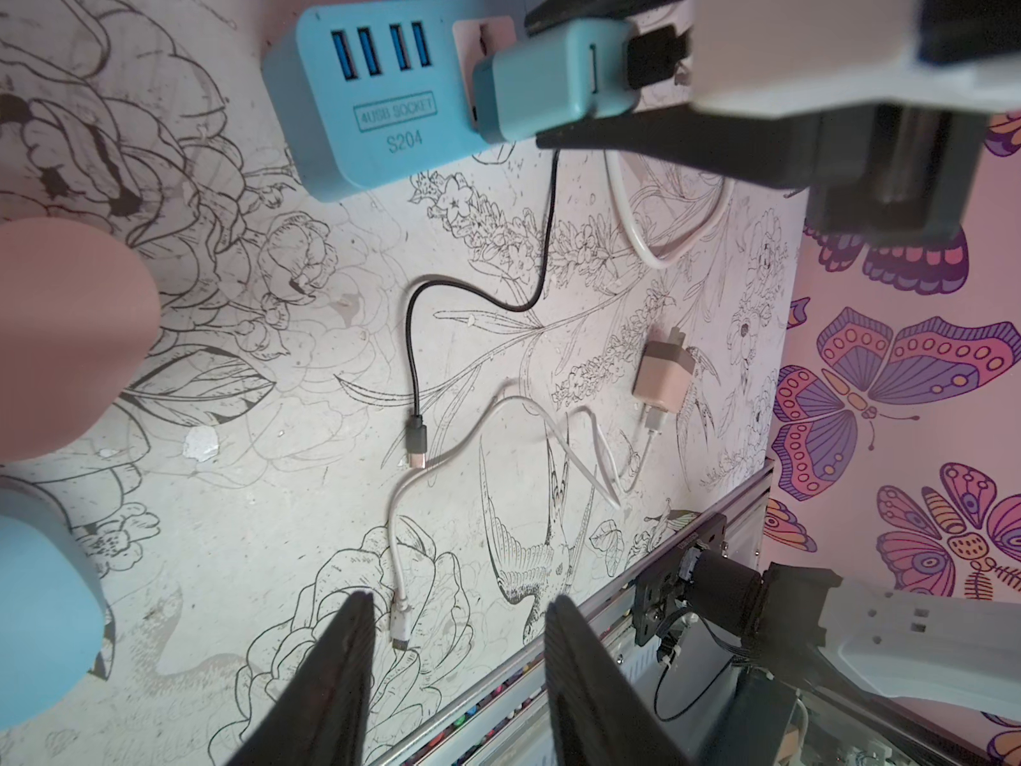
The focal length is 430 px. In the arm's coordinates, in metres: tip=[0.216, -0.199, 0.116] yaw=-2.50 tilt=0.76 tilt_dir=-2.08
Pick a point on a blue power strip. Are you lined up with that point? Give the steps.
Blue power strip: pixel (362, 75)
Where the gripper would land if lowered straight down: (291, 469)
Offset right in the image: about 0.019 m
Offset up in the image: about 0.131 m
Image right, in the arm's axes = (cos(yaw), sin(yaw)) = (cos(-2.50), sin(-2.50)) = (-0.801, -0.598)
Image up, in the arm's axes = (-sin(yaw), cos(yaw)) = (0.598, -0.801)
Move = offset right * image right + offset up * image up = 0.019 * (-0.801, -0.598) + 0.131 * (0.598, -0.801) = (0.063, -0.116) m
Goal = tip + move = (0.216, -0.199) + (0.063, -0.116) = (0.279, -0.315) m
Length of the move = sqrt(0.063^2 + (-0.116)^2) = 0.132 m
Lined up (within 0.02 m)? 0.132 >= 0.02, so no
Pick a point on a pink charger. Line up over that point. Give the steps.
Pink charger: pixel (18, 344)
Where the gripper would land if lowered straight down: (291, 469)
Offset right in the image: about -0.070 m
Offset up in the image: about 0.056 m
Image right, in the arm's axes = (cos(yaw), sin(yaw)) = (cos(-2.50), sin(-2.50)) = (-0.801, -0.598)
Image up, in the arm's axes = (-sin(yaw), cos(yaw)) = (0.598, -0.801)
Move = offset right * image right + offset up * image up = -0.070 * (-0.801, -0.598) + 0.056 * (0.598, -0.801) = (0.090, -0.003) m
Goal = tip + move = (0.216, -0.199) + (0.090, -0.003) = (0.306, -0.202) m
Length of the move = sqrt(0.090^2 + (-0.003)^2) = 0.090 m
Lined up before moving (within 0.02 m)? 0.090 >= 0.02, so no
